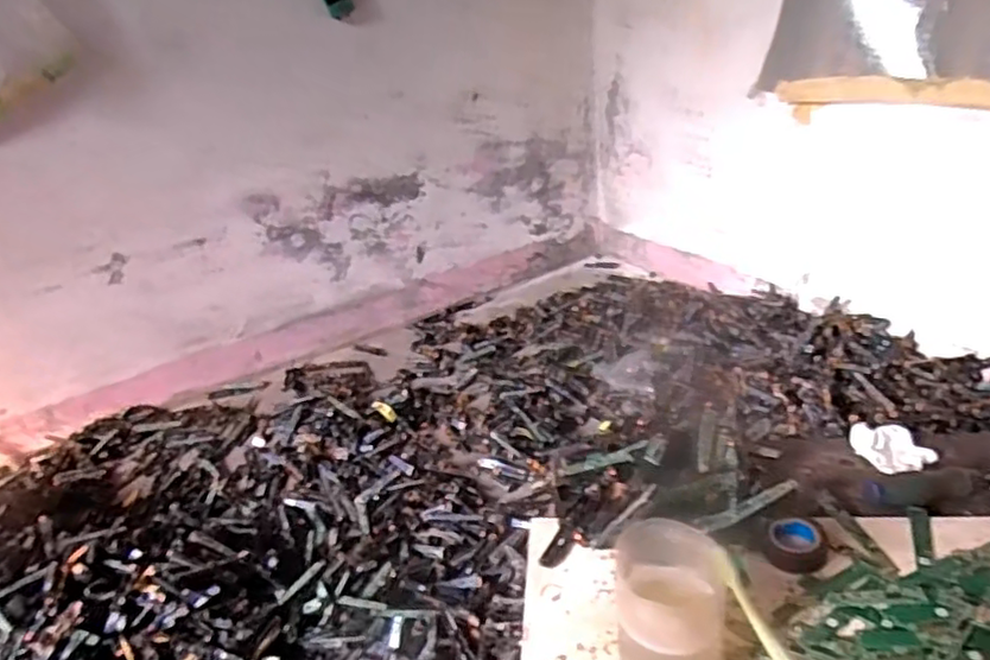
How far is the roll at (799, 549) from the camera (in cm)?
59.1
